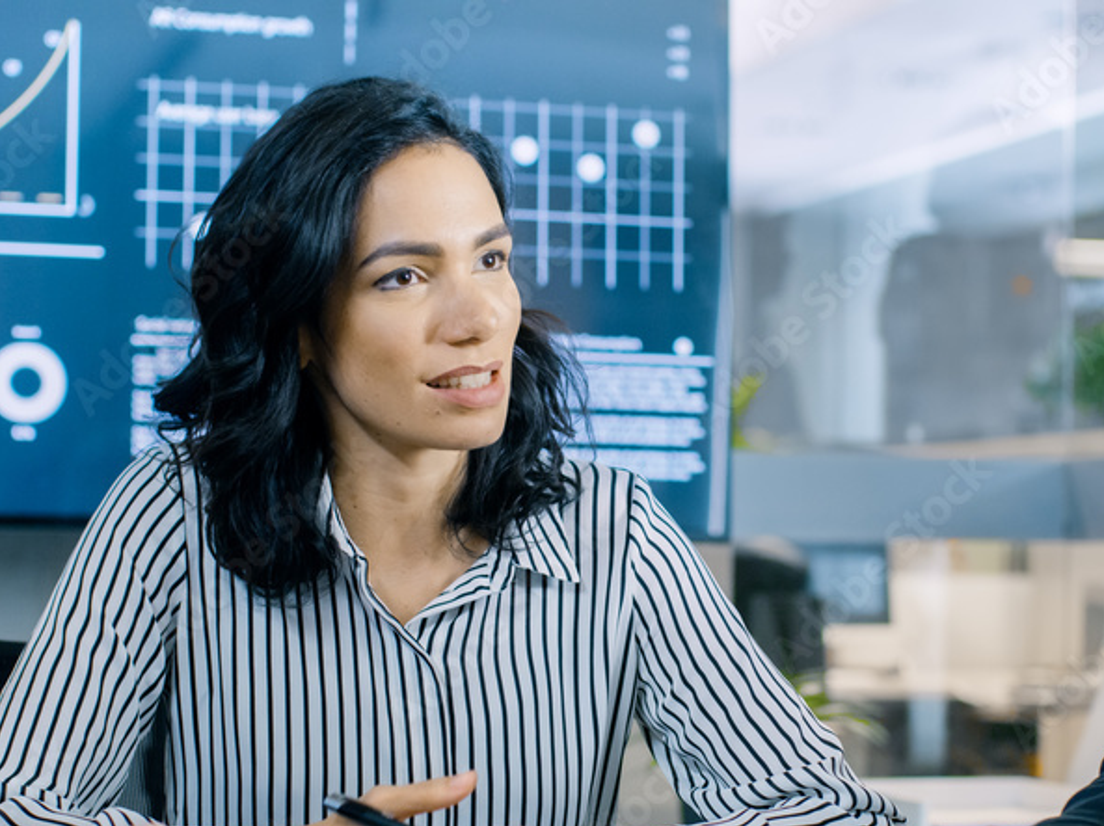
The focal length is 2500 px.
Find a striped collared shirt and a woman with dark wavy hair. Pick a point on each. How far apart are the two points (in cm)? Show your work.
Striped collared shirt: at (423, 700), depth: about 168.7 cm
Woman with dark wavy hair: at (401, 592), depth: about 170.8 cm
Offset across the image: about 7.4 cm
Depth offset = 170.8 - 168.7 = 2.1 cm
Total distance = sqrt(offset across the image^2 + depth offset^2) = sqrt(7.4^2 + 2.1^2) = 7.7 cm
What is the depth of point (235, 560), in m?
1.675
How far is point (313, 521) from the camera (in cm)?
168.2
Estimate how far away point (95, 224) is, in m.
2.112
